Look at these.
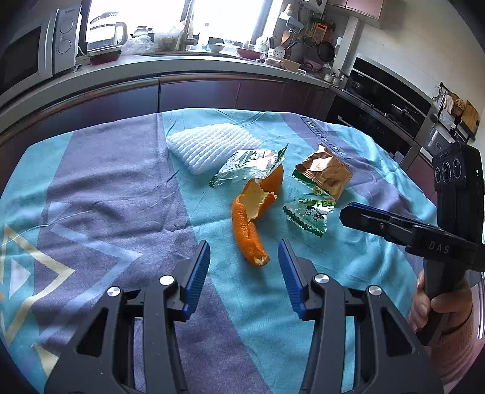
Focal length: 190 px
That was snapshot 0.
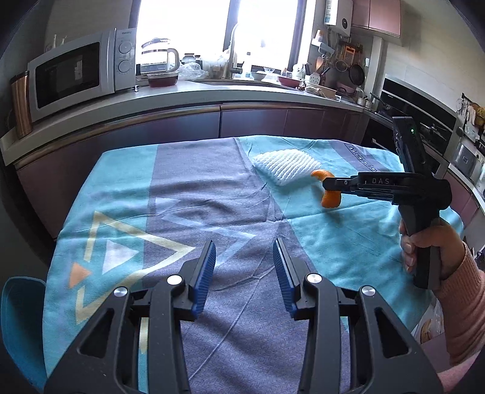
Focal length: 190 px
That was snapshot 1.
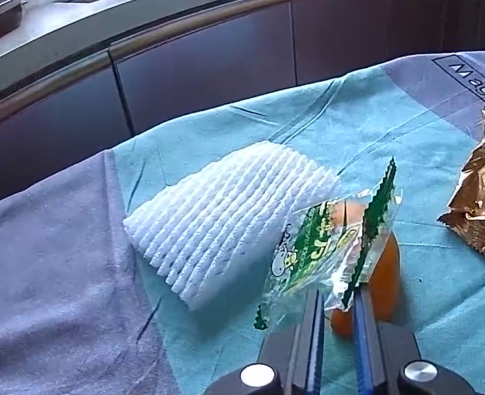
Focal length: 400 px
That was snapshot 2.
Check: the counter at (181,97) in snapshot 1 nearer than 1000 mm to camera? yes
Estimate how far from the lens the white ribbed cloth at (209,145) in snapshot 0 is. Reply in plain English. The white ribbed cloth at (209,145) in snapshot 0 is at a depth of 215 mm.
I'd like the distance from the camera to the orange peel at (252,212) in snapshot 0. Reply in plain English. The orange peel at (252,212) in snapshot 0 appears at a camera distance of 163 mm.
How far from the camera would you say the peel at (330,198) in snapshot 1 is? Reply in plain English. Looking through the camera, the peel at (330,198) in snapshot 1 is about 249 mm away.
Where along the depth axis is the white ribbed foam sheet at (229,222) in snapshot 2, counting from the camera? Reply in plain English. The depth of the white ribbed foam sheet at (229,222) in snapshot 2 is 206 mm.
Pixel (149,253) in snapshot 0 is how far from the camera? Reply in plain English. The camera is separated from pixel (149,253) in snapshot 0 by 127 mm.
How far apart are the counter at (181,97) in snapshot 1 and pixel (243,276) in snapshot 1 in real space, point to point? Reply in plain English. The straight-line distance between the counter at (181,97) in snapshot 1 and pixel (243,276) in snapshot 1 is 498 mm.
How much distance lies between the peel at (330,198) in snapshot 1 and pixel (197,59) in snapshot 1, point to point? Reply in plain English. In the real scene, the peel at (330,198) in snapshot 1 and pixel (197,59) in snapshot 1 are separated by 1067 mm, point to point.
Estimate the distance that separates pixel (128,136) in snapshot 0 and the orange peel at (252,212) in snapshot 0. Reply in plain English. Between pixel (128,136) in snapshot 0 and the orange peel at (252,212) in snapshot 0, the distance is 211 mm.
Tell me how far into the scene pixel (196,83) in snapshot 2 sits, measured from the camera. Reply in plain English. The image puts pixel (196,83) in snapshot 2 at a depth of 589 mm.
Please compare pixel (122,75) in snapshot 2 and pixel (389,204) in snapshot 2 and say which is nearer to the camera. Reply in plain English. Of pixel (122,75) in snapshot 2 and pixel (389,204) in snapshot 2, the shallower in depth is pixel (389,204) in snapshot 2.
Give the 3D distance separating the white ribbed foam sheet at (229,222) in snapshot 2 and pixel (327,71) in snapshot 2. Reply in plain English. The 3D distance between the white ribbed foam sheet at (229,222) in snapshot 2 and pixel (327,71) in snapshot 2 comes to 648 mm.
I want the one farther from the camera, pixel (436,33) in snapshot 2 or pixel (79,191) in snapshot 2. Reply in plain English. Comparing pixel (79,191) in snapshot 2 and pixel (436,33) in snapshot 2, the more distant object is pixel (436,33) in snapshot 2.
